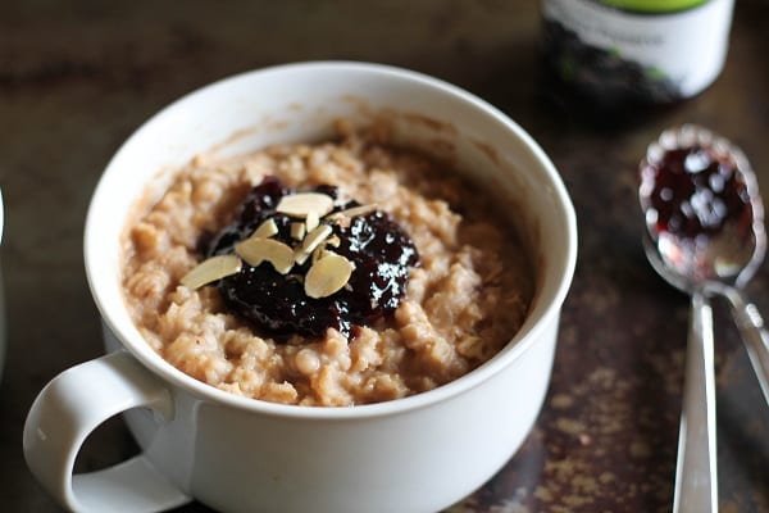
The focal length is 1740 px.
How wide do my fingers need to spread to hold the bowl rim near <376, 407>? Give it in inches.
Roughly 4.2 in
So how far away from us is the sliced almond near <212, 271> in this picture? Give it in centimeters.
Roughly 41.8 cm
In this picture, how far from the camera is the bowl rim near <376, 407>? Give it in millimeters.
Roughly 376 mm
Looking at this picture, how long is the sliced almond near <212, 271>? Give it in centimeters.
Roughly 1.5 cm
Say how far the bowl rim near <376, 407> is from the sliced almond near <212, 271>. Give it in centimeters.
Roughly 6.5 cm
